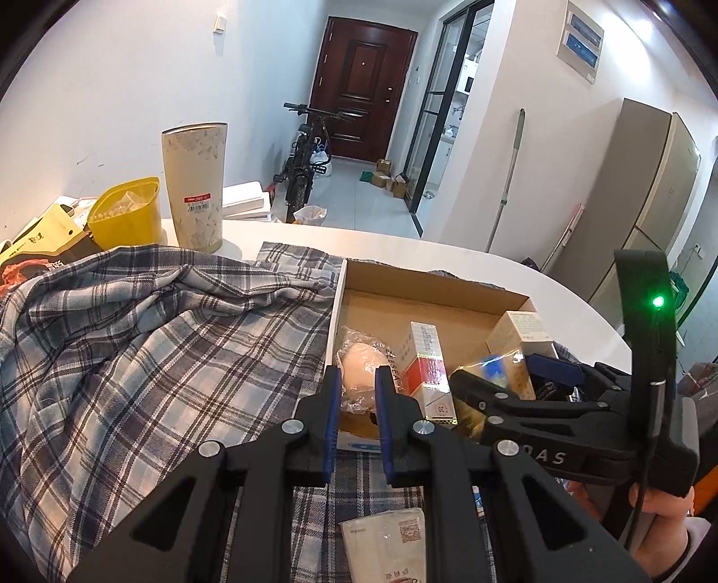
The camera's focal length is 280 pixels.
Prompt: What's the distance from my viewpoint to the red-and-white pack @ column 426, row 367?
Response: 0.187 m.

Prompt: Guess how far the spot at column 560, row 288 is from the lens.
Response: 0.482 m.

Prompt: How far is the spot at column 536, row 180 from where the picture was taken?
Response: 1.243 m.

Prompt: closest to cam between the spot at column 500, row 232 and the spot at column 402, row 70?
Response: The spot at column 500, row 232.

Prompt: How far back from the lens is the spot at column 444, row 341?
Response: 0.282 m.

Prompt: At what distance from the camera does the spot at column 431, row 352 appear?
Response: 0.198 m.

